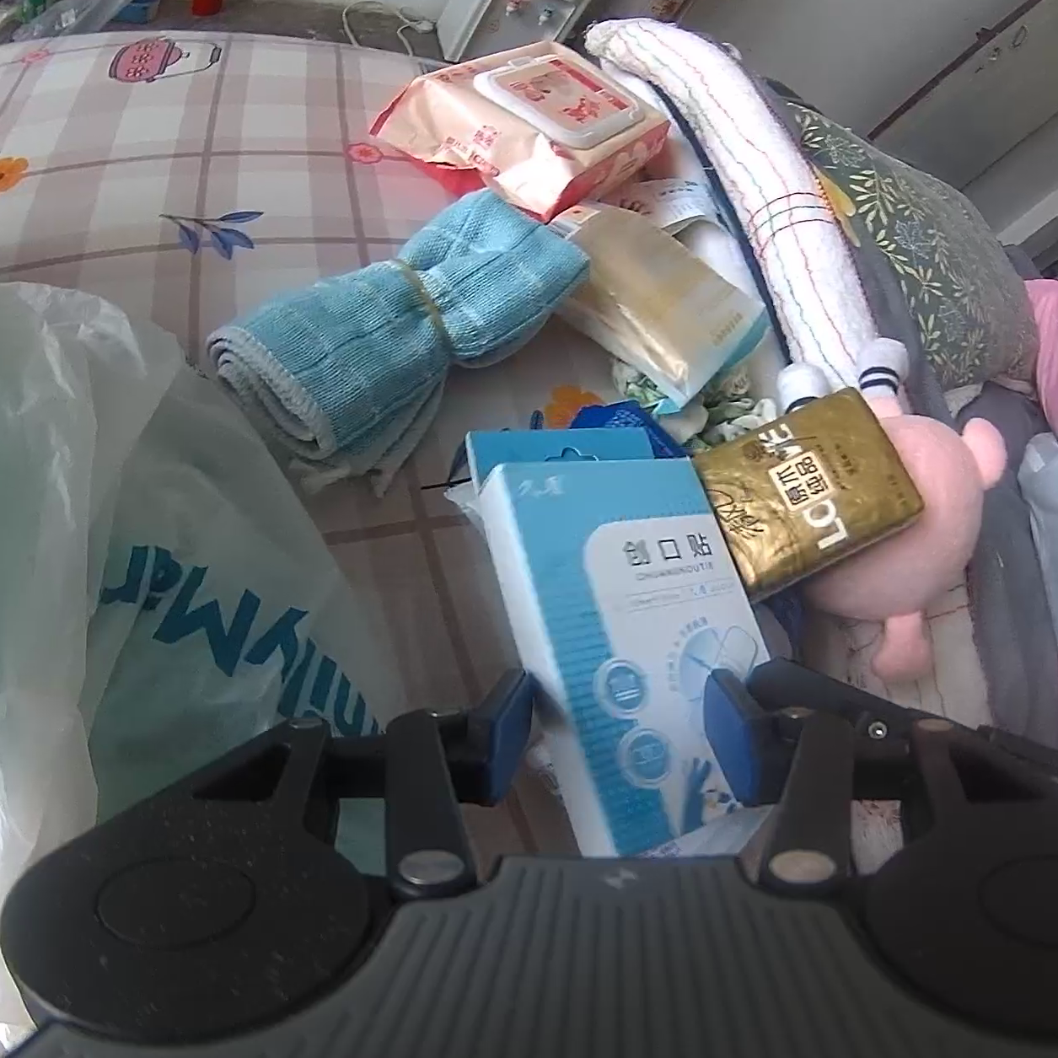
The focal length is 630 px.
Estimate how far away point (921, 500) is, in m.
0.197
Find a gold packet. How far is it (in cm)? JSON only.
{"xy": [815, 485], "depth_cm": 19.9}
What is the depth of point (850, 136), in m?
0.417
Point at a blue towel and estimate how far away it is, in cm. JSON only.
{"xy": [338, 371], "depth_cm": 18.2}
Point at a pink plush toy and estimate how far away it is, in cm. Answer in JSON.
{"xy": [890, 580], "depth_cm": 22.3}
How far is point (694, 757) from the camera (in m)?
0.148
